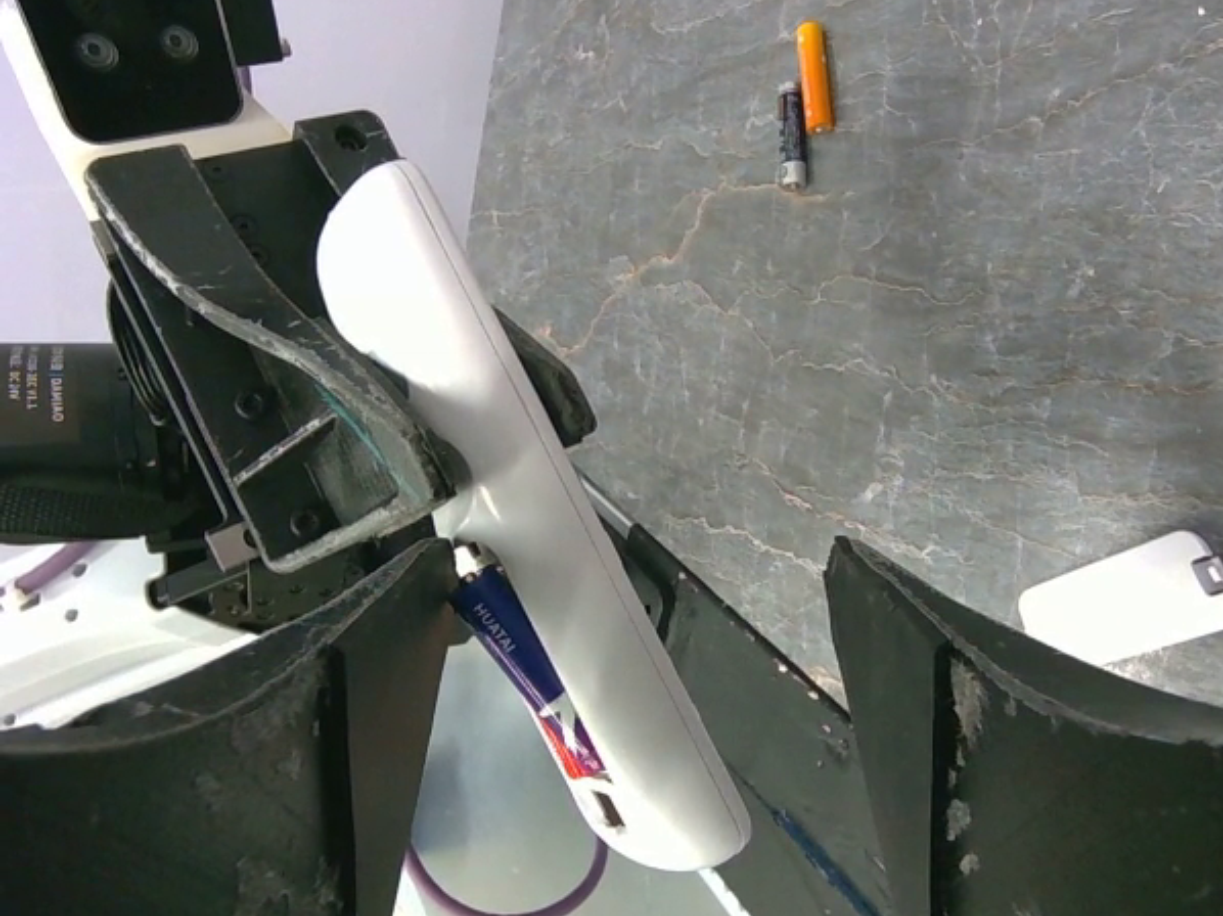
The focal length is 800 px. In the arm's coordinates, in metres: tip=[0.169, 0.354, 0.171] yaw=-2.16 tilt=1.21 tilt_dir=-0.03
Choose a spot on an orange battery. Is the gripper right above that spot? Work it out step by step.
Orange battery: pixel (810, 39)
Where the gripper would land: (638, 557)
Offset right in the image: about -0.088 m, ignoring height (the point only appears right of the landing spot because of the viewpoint)
Offset up in the image: about 0.188 m
Image right, in the arm's axes = (cos(yaw), sin(yaw)) = (cos(-2.16), sin(-2.16)) = (-0.556, -0.831)
Image up, in the arm's axes = (-sin(yaw), cos(yaw)) = (0.831, -0.556)
Move = offset right * image right + offset up * image up = -0.088 * (-0.556, -0.831) + 0.188 * (0.831, -0.556) = (0.205, -0.031) m
Target = tip + move = (0.169, 0.354) + (0.205, -0.031) = (0.374, 0.323) m
Length of the move = sqrt(0.205^2 + (-0.031)^2) = 0.207 m
Lined up (within 0.02 m)? 0.207 >= 0.02, so no
